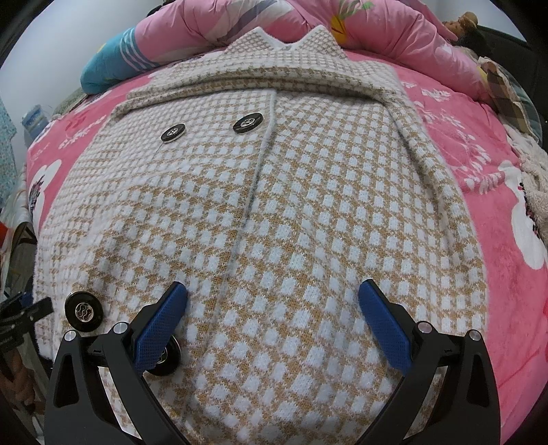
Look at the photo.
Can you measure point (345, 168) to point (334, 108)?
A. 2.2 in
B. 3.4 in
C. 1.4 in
B
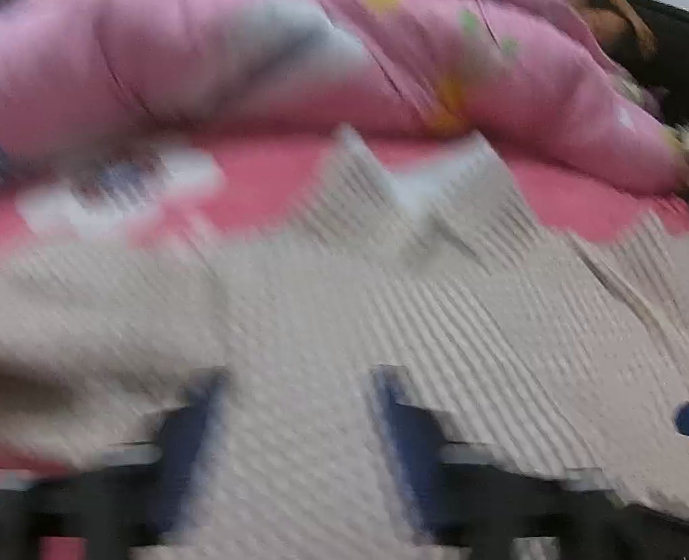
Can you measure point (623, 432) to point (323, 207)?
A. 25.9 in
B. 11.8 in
B
